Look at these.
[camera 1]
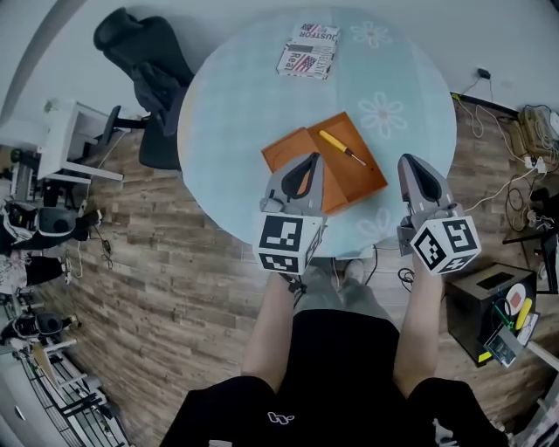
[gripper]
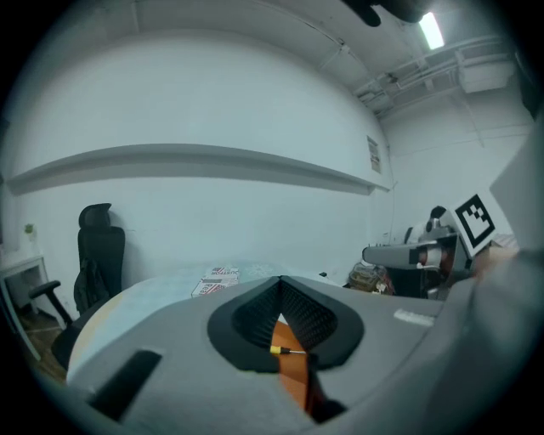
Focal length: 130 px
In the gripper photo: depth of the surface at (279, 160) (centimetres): 91.9
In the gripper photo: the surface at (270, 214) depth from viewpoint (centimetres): 98.2
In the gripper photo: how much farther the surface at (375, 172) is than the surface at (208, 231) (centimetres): 74.0
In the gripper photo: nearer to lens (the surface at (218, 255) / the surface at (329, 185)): surface at (218, 255)
